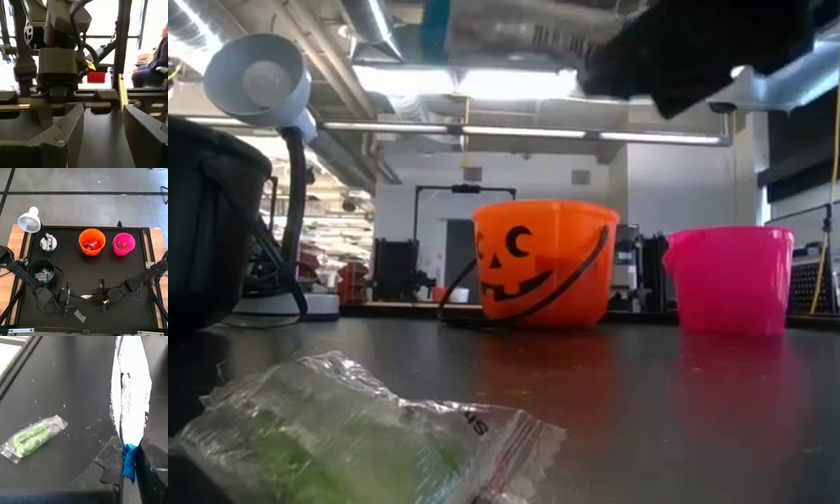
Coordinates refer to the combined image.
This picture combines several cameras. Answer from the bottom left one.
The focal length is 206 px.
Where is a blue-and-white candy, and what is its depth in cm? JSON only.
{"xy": [129, 404], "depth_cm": 9.8}
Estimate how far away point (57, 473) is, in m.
0.222
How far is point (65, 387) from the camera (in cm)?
30.5
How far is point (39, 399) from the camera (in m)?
0.287
